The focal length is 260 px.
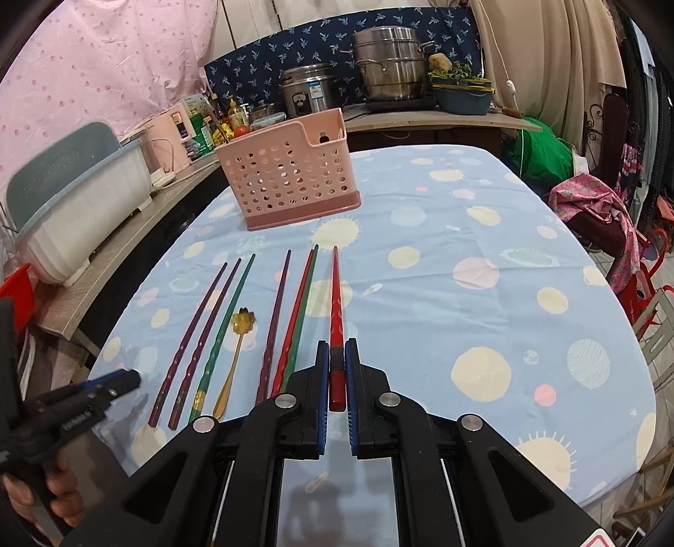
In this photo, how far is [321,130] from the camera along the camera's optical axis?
356 millimetres

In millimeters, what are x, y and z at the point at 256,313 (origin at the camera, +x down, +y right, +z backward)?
(41, -84, -265)

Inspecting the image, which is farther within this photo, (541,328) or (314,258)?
(314,258)

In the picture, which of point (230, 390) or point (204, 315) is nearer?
point (230, 390)

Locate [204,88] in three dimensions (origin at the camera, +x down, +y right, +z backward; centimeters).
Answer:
(-106.8, -75.1, -109.9)

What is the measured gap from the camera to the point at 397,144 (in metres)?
0.837

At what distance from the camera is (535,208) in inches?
11.70

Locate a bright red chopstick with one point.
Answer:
(336, 305)

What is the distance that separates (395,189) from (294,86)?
33.73 inches

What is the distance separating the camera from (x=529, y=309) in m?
0.189

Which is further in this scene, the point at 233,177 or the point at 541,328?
the point at 233,177

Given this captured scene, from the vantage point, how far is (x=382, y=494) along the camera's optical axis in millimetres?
120

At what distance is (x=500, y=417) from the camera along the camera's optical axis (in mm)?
135

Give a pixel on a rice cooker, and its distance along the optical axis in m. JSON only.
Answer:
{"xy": [306, 89], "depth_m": 0.891}

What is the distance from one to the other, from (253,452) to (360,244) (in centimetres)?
27.7

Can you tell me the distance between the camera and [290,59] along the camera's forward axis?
1.003m

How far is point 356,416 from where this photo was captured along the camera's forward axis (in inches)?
2.67

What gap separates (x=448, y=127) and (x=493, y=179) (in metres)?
0.536

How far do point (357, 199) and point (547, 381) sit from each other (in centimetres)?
33.6
